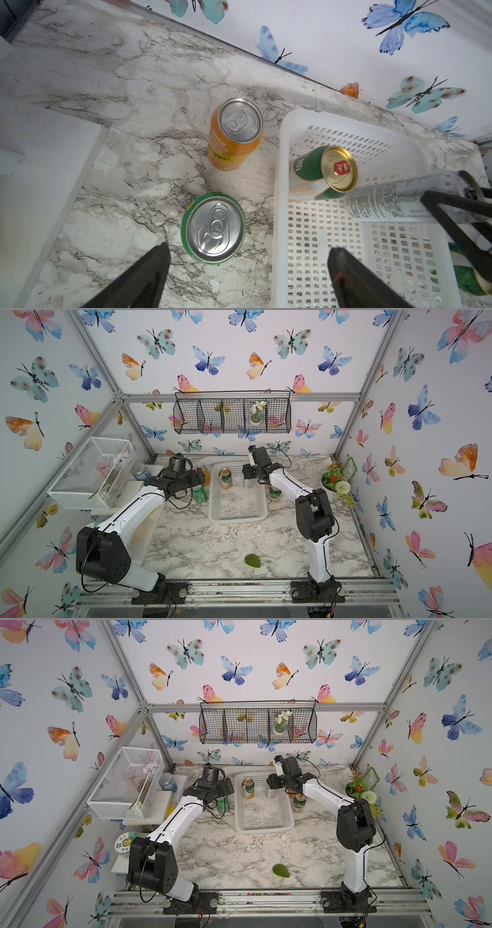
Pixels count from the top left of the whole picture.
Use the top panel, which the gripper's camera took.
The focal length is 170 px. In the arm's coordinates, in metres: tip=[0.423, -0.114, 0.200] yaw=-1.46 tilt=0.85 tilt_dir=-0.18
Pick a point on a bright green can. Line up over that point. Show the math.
Bright green can: pixel (213, 227)
Going straight down, the gripper lands at: (225, 241)
Gap right in the picture ≈ -0.012 m
Gap up in the picture ≈ 0.011 m
Picture right, in the arm's axes = (cos(yaw), sin(yaw)) = (cos(-1.46), sin(-1.46)) = (0.111, -0.994)
Picture up, in the arm's axes = (-sin(yaw), cos(yaw)) = (0.994, 0.111)
Move = gap right × picture right + gap up × picture up = -0.012 × (0.111, -0.994) + 0.011 × (0.994, 0.111) = (0.010, 0.013) m
Goal = tip + move = (0.423, -0.114) + (0.010, 0.013) = (0.433, -0.101) m
Distance to move = √(0.010² + 0.013²) = 0.016 m
Lined up before the move (within 0.02 m)? 0.016 < 0.02, so yes
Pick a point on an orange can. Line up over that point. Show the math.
Orange can: pixel (234, 133)
Going straight down, the gripper lands at: (225, 241)
Gap right in the picture ≈ 0.005 m
Gap up in the picture ≈ 0.101 m
Picture right, in the arm's axes = (cos(yaw), sin(yaw)) = (cos(-1.46), sin(-1.46)) = (0.111, -0.994)
Picture up, in the arm's axes = (-sin(yaw), cos(yaw)) = (0.994, 0.111)
Move = gap right × picture right + gap up × picture up = 0.005 × (0.111, -0.994) + 0.101 × (0.994, 0.111) = (0.101, 0.006) m
Goal = tip + move = (0.423, -0.114) + (0.101, 0.006) = (0.524, -0.108) m
Distance to move = √(0.101² + 0.006²) = 0.101 m
Lined up before the move (within 0.02 m)? 0.101 ≥ 0.02, so no
